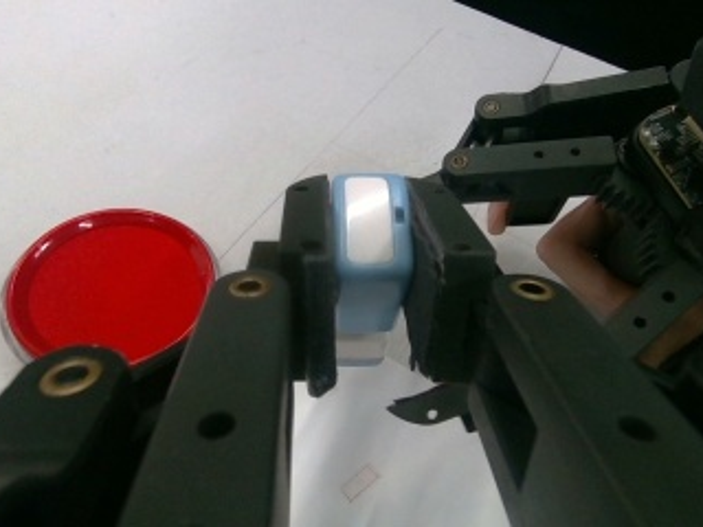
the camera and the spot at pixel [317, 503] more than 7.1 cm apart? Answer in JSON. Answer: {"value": true}
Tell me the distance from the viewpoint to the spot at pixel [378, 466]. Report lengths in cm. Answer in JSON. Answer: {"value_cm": 17.5}
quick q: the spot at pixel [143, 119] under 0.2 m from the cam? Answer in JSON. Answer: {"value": false}
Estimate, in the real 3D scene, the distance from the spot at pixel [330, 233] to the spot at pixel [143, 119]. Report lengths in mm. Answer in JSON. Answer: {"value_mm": 206}
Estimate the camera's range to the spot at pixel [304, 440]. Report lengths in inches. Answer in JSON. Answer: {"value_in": 6.9}
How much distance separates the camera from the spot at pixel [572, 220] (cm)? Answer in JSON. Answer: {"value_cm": 17.8}
